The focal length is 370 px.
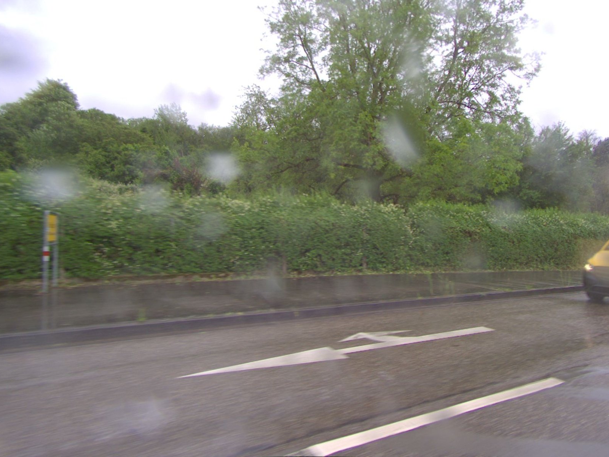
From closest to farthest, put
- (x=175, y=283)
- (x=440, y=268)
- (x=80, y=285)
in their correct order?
(x=80, y=285) → (x=175, y=283) → (x=440, y=268)

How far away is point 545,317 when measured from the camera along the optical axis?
695 cm

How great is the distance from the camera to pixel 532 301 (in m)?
8.64

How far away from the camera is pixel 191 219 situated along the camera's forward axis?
10767 millimetres

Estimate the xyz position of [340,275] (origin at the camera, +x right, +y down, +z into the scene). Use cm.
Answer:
(117, 148, 1226)

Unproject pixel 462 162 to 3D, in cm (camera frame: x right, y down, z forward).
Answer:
(810, -326, 1910)

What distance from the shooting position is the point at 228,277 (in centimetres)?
1082

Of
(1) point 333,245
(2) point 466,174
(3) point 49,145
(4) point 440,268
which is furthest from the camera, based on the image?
(3) point 49,145

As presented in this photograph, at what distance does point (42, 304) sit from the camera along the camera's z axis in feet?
29.8

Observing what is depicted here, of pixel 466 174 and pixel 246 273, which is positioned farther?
pixel 466 174

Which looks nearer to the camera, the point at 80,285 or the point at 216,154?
the point at 80,285

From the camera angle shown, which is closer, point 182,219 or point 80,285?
point 80,285

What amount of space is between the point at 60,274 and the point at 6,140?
34941 millimetres

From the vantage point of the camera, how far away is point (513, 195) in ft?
73.4

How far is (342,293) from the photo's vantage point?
12483 millimetres

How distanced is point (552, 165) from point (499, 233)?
9705 mm

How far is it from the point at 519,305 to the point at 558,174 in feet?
58.0

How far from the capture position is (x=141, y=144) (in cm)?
4943

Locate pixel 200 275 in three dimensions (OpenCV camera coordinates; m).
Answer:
(-2.94, 1.26, 10.64)

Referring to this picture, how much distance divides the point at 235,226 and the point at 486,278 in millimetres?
10276

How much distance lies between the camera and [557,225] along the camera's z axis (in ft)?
54.7

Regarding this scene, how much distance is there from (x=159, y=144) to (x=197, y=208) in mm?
54879

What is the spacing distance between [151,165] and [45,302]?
108 feet
